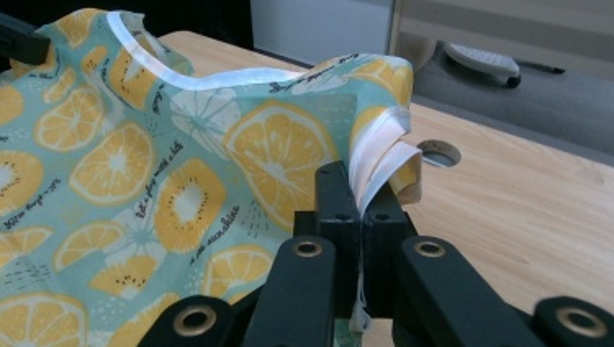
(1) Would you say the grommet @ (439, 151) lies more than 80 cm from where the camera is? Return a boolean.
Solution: false
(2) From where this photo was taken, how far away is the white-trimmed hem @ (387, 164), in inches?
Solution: Somewhere near 3.6 in.
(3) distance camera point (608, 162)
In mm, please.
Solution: Roughly 1222 mm from the viewpoint.
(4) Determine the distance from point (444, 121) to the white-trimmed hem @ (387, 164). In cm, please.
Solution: About 38.4 cm, straight-line.
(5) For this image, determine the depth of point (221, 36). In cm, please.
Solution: Close to 152.9 cm.
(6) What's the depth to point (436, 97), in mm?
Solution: Depth: 1567 mm.
